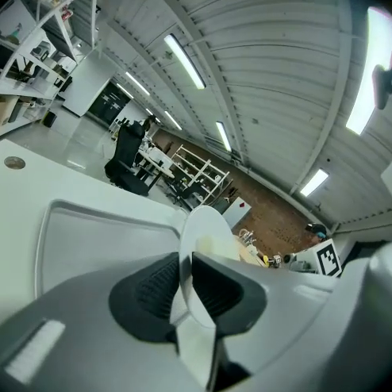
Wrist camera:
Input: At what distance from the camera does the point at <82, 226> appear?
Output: 148 mm.
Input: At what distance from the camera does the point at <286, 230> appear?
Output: 2857 mm.
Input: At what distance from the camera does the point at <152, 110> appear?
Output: 3851 mm.
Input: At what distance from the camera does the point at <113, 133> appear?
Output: 3786 mm.
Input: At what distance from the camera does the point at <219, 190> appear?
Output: 3780 mm.
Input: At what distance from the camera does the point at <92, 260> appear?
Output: 123 mm.
